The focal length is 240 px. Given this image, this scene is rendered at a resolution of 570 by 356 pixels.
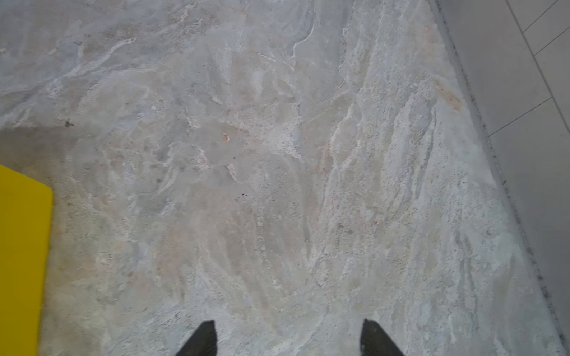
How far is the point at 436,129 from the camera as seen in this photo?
0.32 m

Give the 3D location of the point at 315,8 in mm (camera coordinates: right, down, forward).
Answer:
(46, -236, 377)

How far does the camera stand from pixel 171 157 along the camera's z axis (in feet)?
0.91

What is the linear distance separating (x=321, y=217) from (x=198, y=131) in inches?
6.78

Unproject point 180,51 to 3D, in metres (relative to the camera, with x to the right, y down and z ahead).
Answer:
(-0.137, -0.153, 0.331)

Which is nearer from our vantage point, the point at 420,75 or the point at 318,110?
the point at 318,110

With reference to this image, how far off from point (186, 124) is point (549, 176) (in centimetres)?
46.2

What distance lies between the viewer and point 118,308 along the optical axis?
0.732 ft

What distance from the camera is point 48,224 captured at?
0.775 feet

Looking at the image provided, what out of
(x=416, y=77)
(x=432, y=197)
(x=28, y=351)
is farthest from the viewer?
(x=416, y=77)

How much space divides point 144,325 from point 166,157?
160mm

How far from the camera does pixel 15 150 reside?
268 mm

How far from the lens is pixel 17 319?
0.19 meters

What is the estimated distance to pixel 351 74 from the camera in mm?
339

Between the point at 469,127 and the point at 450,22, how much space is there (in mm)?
235

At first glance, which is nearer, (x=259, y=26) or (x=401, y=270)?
(x=401, y=270)

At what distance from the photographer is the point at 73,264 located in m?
0.23

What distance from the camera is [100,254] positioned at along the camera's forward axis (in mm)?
238

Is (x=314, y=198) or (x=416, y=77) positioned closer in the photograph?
(x=314, y=198)

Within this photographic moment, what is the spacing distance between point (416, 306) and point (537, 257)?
22.1cm

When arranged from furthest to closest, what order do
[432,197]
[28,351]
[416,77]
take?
1. [416,77]
2. [432,197]
3. [28,351]

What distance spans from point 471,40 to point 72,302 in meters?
0.63

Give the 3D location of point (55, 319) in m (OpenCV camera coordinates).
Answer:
(-0.210, 0.121, 0.217)
